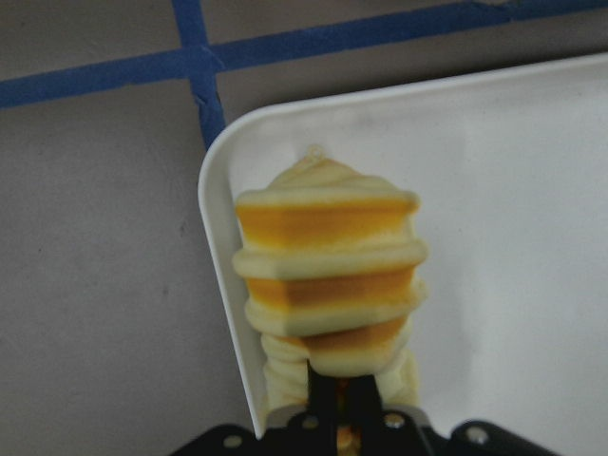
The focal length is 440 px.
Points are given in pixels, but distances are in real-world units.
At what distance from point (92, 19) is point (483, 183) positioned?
0.162m

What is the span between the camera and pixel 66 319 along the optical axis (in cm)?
20.1

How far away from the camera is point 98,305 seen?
19.8cm

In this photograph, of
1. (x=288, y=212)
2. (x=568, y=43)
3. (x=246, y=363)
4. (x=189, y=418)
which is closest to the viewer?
(x=288, y=212)

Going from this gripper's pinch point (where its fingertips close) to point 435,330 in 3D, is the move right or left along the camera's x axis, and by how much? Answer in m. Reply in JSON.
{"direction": "right", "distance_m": 0.047}

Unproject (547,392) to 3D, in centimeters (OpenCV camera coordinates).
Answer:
(11.5, 7.9, 21.0)

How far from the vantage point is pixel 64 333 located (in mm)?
203

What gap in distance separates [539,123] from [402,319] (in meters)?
0.097

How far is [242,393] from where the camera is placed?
214 millimetres

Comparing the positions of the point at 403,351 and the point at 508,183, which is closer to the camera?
the point at 403,351

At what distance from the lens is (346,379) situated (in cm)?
14.5

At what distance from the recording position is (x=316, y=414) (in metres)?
0.117

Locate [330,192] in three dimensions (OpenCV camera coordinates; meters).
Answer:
(0.007, -0.010, 0.130)

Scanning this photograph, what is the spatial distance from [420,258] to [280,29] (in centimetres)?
9.7

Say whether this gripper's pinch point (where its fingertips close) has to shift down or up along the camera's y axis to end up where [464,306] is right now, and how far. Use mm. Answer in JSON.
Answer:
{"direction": "up", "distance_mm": 23}

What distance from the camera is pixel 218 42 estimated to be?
163mm

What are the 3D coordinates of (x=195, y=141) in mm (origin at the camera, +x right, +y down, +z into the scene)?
(-44, -34, 175)

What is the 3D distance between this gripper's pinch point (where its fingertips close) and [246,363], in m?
0.052

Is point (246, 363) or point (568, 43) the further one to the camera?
point (246, 363)

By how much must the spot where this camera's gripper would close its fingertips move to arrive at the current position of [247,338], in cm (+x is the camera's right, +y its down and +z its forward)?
(-3.8, -0.9, 3.5)

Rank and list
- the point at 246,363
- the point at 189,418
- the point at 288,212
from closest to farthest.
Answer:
the point at 288,212, the point at 246,363, the point at 189,418

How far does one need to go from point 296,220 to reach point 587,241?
13.4 centimetres

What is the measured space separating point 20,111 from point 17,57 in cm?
2.0

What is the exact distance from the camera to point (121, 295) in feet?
0.645

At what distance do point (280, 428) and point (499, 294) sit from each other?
0.124 metres

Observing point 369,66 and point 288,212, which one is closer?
point 288,212

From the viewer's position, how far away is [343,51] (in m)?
0.164
